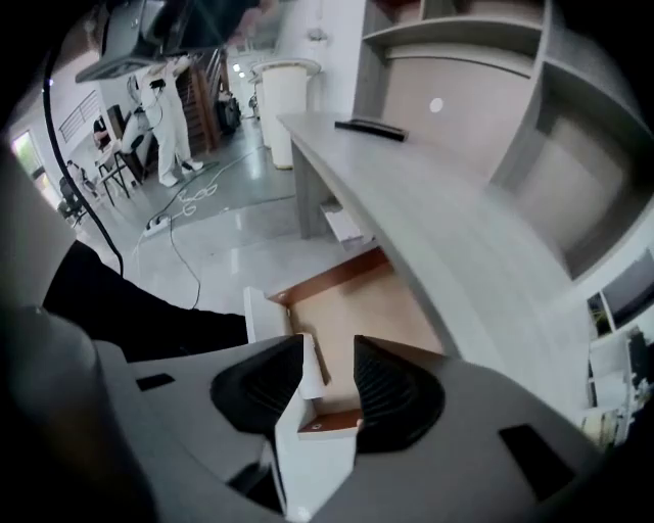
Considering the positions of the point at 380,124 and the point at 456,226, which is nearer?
the point at 456,226

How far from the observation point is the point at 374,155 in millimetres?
165

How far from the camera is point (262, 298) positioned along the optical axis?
0.671ft

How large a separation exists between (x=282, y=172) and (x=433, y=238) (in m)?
1.25

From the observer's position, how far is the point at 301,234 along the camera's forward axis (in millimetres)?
1036

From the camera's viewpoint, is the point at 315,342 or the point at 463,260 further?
the point at 315,342

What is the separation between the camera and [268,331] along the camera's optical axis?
0.19 metres

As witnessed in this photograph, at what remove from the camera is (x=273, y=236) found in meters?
1.04

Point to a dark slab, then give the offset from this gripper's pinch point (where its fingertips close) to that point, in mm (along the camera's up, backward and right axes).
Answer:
(369, 127), offset (331, -150, 91)

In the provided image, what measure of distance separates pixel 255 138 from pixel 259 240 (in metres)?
1.95

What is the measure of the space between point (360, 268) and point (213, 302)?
97.7 centimetres

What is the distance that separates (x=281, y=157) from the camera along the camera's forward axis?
3.335ft

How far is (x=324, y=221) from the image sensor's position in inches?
39.73

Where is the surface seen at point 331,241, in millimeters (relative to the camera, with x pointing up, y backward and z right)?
(133, -1079, 18)

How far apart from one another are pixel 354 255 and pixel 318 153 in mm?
131

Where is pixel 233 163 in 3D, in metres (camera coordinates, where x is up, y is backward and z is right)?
(0.934, -1.206, -0.922)

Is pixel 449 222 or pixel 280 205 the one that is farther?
pixel 280 205

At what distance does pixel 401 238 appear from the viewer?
0.09 metres
